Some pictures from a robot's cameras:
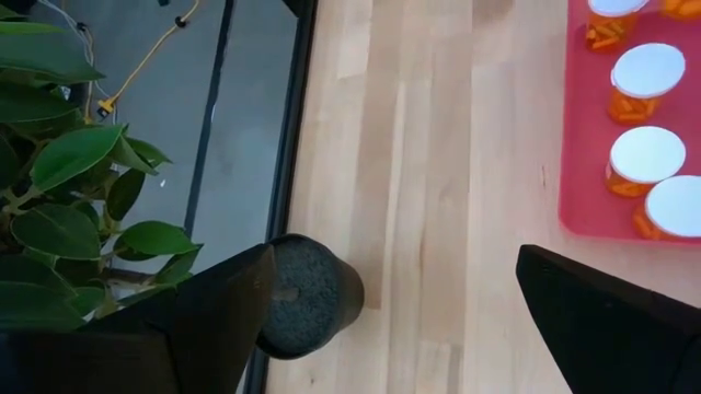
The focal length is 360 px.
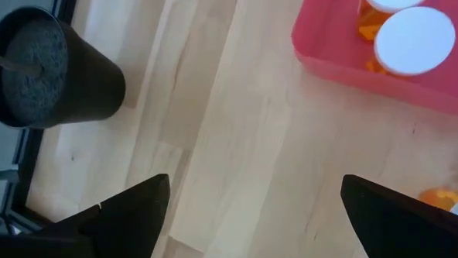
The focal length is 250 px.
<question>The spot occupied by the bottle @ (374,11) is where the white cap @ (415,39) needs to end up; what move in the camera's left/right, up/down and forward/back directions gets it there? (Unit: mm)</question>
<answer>18 to the left, 28 up and 17 forward</answer>
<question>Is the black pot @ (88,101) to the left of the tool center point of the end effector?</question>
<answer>Yes.</answer>
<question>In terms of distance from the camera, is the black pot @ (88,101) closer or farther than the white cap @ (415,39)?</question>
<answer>farther</answer>
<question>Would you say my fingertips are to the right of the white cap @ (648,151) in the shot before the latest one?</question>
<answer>No.</answer>
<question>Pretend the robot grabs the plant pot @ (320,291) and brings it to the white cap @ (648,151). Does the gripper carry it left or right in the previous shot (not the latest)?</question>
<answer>right</answer>
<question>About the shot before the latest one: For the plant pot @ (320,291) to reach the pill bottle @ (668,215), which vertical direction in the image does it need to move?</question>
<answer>up</answer>
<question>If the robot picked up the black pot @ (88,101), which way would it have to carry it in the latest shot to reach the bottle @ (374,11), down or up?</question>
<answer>up</answer>
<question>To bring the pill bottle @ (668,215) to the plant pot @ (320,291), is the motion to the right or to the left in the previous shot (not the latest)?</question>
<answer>left</answer>
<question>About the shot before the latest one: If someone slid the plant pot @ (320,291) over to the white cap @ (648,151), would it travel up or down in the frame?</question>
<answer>up</answer>
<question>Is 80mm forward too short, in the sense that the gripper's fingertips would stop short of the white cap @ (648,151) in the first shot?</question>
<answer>Yes.</answer>
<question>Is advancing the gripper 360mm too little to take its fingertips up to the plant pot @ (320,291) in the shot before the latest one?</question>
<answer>No.</answer>
